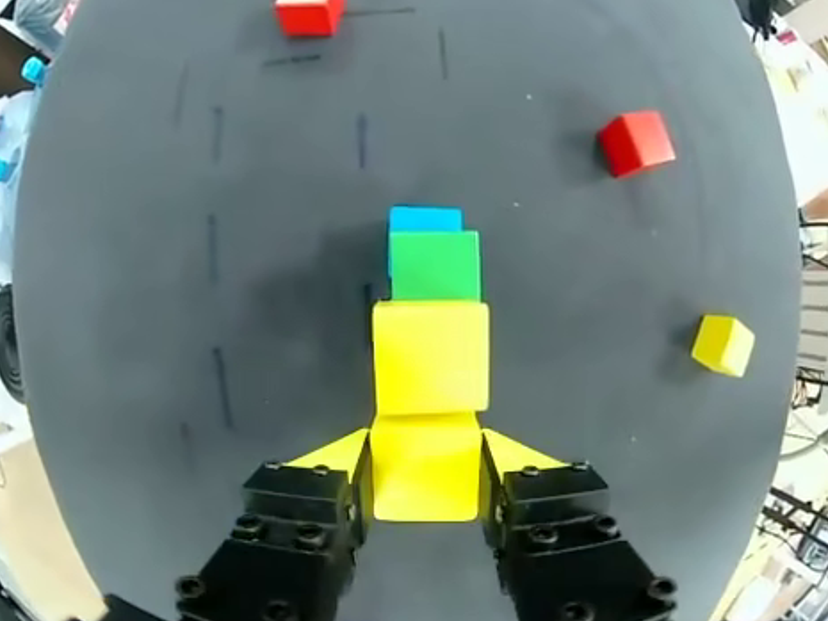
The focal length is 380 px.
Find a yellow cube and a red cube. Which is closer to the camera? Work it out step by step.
Yellow cube: pixel (430, 346), depth ≈ 9.8 cm
Red cube: pixel (634, 141), depth ≈ 16.4 cm
Depths: 9.8 < 16.4
Closer: yellow cube
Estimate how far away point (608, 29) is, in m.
0.195
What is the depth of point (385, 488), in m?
0.097
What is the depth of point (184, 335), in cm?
17.6
